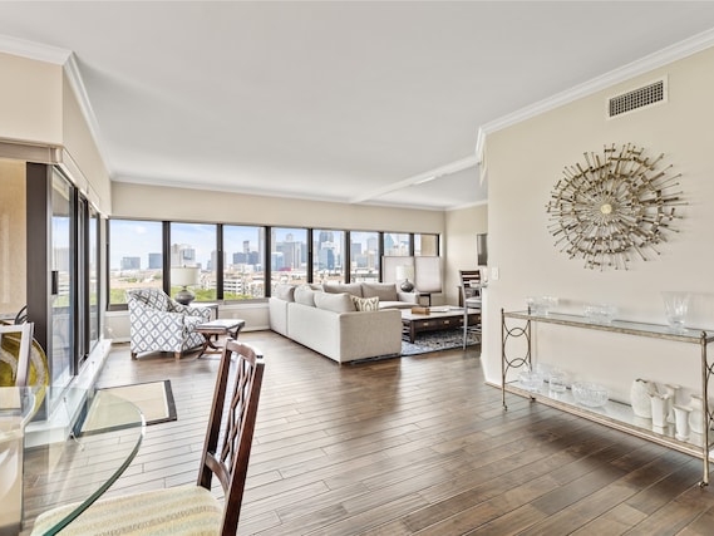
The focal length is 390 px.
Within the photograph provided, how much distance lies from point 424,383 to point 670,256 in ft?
7.68

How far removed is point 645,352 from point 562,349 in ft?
2.05

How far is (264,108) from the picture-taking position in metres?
3.50

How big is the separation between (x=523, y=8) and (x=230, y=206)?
18.9 feet

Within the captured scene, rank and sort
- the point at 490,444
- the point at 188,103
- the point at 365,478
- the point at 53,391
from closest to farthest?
the point at 53,391 → the point at 365,478 → the point at 490,444 → the point at 188,103

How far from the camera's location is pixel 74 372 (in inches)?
141

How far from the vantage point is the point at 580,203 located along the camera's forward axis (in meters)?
3.15

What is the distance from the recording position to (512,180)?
377cm

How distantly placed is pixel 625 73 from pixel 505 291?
1977 millimetres

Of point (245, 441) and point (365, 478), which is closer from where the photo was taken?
point (245, 441)

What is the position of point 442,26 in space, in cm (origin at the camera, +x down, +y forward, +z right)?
(-143, 232, 50)

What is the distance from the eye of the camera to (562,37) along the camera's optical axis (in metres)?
2.44

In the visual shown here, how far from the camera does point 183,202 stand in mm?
6560

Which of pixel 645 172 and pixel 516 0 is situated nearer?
pixel 516 0

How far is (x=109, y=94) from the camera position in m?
3.17

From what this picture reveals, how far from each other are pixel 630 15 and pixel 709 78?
0.73m

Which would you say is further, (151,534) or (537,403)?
(537,403)

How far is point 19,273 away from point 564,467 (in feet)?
12.7

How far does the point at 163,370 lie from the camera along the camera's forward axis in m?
4.55

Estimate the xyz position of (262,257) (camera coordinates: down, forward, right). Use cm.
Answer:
(-19, 748, -182)

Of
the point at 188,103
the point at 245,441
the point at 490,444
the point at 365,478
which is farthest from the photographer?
the point at 188,103

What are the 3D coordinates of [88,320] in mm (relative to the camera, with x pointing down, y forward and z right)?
(590, 4313, -3011)

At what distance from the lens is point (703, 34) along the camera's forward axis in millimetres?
2410
